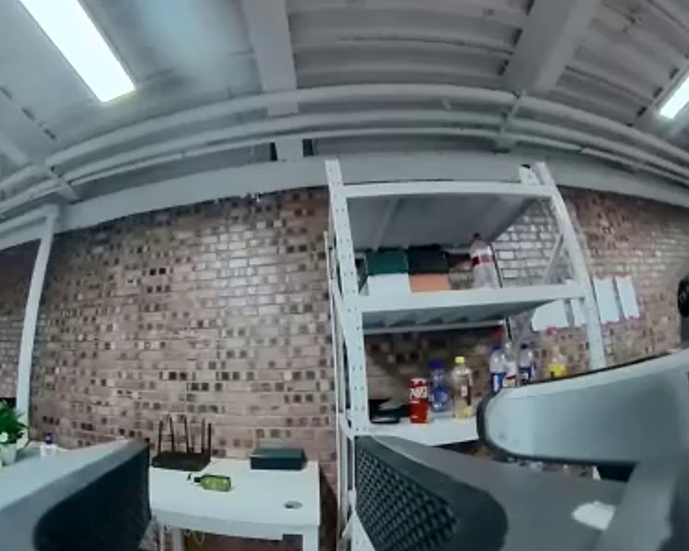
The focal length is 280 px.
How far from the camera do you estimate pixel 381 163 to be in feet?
6.182

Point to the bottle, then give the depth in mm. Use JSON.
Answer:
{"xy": [207, 485], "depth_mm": 780}

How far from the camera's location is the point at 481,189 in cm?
108.9

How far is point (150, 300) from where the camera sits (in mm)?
1412

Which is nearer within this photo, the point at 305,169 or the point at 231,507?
the point at 231,507

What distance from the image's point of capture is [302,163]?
6.007 feet

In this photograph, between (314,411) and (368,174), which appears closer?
(314,411)

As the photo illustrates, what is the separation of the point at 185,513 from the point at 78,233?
212.0cm

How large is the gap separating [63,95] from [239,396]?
7.438ft

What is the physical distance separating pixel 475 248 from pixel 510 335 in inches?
23.68

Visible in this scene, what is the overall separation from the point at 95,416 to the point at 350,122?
7.909 ft

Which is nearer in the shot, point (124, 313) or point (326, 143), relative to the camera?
point (124, 313)

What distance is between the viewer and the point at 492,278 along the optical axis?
4.004 feet

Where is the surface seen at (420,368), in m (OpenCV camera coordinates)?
(0.408, 0.474, 1.447)

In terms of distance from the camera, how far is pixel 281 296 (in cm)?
150.5

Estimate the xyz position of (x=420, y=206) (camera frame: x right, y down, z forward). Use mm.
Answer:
(317, -285, 1190)

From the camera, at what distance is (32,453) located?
0.592 m

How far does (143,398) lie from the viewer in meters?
1.206
